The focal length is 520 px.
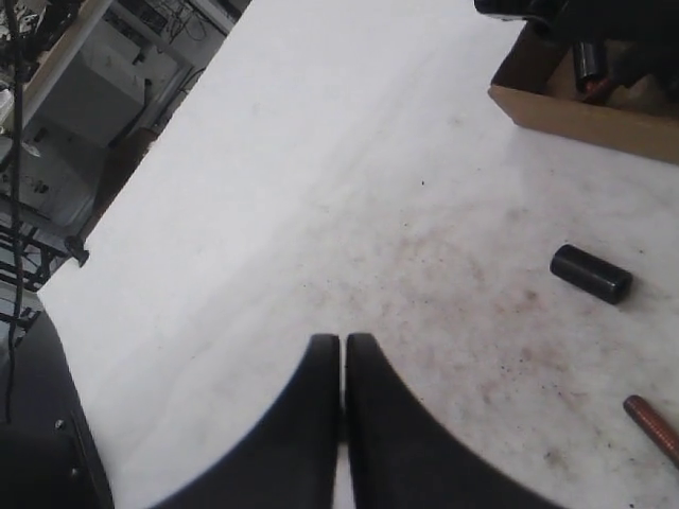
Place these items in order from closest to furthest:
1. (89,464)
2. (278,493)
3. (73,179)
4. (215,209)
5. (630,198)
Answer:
(278,493)
(630,198)
(89,464)
(215,209)
(73,179)

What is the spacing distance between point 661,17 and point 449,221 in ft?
0.520

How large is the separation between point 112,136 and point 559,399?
3002 millimetres

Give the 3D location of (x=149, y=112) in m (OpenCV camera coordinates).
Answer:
(-1.014, -0.621, 2.756)

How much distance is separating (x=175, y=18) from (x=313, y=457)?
354.3 cm

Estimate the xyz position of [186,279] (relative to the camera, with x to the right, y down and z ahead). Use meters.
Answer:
(-0.153, 0.048, 0.512)

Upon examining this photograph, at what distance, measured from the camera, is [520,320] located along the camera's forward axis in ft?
0.922

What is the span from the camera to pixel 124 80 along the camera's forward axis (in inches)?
110.15

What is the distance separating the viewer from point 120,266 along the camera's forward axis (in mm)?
615

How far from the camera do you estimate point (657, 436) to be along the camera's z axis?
0.702 feet

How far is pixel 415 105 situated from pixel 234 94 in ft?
0.969

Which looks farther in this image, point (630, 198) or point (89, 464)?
point (89, 464)

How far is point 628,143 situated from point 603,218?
0.135 feet

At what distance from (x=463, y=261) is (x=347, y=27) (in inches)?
12.66

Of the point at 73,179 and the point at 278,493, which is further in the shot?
the point at 73,179

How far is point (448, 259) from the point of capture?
329 mm

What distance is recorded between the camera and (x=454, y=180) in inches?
13.94

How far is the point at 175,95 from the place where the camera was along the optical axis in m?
2.682

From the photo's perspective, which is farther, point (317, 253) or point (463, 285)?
point (317, 253)

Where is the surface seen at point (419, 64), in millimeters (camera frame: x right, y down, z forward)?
(66, -139, 435)

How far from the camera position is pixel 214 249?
0.503 metres

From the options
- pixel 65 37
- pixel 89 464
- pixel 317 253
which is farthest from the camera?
pixel 65 37

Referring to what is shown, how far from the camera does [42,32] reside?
1.540 meters
